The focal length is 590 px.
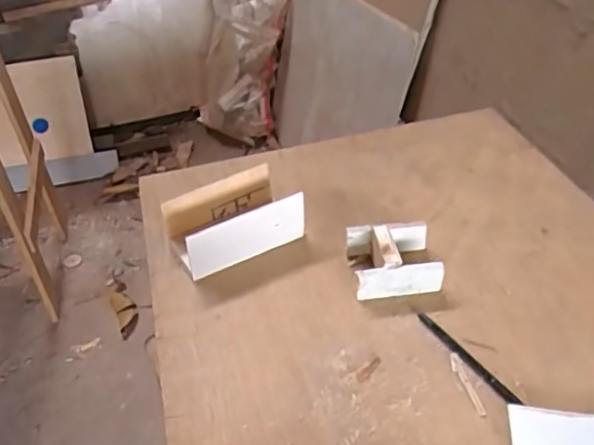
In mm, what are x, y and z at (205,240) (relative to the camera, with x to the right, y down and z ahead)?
(-100, 19, 633)

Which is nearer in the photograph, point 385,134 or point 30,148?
point 385,134

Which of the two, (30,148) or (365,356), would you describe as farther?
(30,148)

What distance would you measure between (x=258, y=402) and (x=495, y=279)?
0.28 meters

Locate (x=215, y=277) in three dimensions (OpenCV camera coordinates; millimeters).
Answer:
(-93, 62, 660)

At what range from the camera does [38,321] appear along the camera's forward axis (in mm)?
1609

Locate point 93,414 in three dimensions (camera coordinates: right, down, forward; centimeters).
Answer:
(-50.0, 47.1, 140.4)

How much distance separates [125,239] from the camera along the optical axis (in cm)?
189.4

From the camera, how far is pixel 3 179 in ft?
4.50

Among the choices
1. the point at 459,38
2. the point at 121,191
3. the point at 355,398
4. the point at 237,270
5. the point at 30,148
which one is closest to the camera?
the point at 355,398

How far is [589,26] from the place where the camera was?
3.122ft

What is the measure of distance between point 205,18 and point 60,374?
1410 mm

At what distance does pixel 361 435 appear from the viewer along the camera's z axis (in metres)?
0.51

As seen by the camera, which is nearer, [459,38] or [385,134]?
[385,134]

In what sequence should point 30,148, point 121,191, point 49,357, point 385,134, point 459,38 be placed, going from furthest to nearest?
point 121,191 → point 30,148 → point 49,357 → point 459,38 → point 385,134

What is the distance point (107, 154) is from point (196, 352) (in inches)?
67.98

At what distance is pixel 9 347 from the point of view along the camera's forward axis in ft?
5.08

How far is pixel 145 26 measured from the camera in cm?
220.3

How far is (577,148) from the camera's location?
3.176 feet

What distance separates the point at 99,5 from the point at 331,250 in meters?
1.82

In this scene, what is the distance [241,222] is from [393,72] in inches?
37.17

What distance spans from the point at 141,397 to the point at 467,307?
1.05 m

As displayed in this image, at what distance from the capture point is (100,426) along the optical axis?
1380 millimetres
